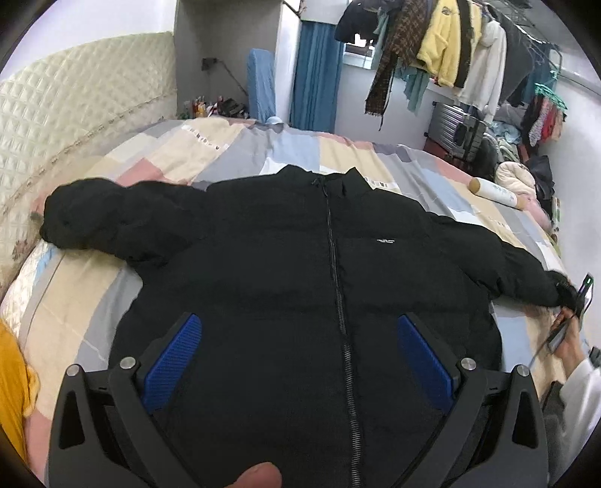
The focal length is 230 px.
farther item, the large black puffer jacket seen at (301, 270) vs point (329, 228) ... point (329, 228)
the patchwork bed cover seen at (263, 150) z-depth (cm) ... 64
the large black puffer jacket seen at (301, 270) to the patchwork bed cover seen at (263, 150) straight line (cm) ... 47
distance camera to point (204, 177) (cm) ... 52
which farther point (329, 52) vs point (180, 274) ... point (329, 52)
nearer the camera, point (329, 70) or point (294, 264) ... point (294, 264)
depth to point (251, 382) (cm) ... 20
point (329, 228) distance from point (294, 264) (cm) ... 11
